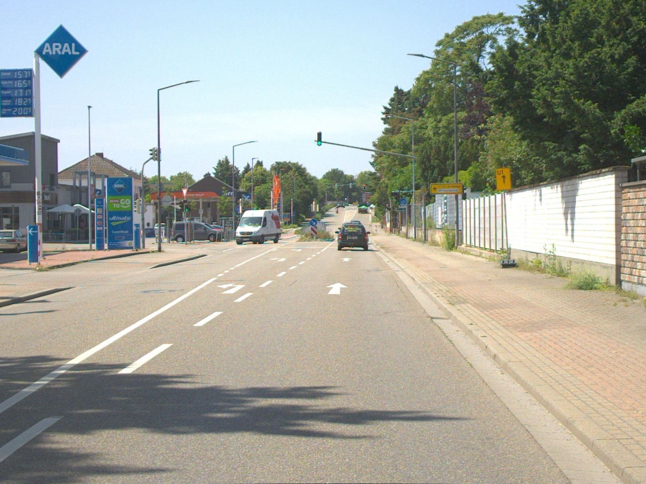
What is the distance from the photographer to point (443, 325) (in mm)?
20445

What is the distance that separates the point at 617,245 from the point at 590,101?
147 inches

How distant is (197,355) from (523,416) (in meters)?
5.47

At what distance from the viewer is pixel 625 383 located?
1222 centimetres

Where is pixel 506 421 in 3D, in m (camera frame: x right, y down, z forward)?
(1.39, 1.35, 10.49)

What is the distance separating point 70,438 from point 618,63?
21635 millimetres

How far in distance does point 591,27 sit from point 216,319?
1175cm

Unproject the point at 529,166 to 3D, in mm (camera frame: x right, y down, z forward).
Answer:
(5662, -2051, 37817)

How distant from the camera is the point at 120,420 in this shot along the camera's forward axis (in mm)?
10483

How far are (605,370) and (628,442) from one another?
14.1ft

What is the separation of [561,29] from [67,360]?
61.2 feet

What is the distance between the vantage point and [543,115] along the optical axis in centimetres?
3076

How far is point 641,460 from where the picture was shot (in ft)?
27.7

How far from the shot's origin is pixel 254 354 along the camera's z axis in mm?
15551

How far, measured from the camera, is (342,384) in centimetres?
1280

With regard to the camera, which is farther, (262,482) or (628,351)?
(628,351)

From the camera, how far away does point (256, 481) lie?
26.4 feet

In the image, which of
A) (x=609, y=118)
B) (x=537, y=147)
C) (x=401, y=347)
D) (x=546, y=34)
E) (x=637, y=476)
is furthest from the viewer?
(x=537, y=147)

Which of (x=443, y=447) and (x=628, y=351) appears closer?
(x=443, y=447)

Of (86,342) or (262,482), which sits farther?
(86,342)

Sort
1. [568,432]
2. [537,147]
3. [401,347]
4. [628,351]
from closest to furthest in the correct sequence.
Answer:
[568,432]
[628,351]
[401,347]
[537,147]

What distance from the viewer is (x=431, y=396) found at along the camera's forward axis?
12.0m

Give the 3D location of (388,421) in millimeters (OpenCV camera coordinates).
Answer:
(494, 1339, 10391)
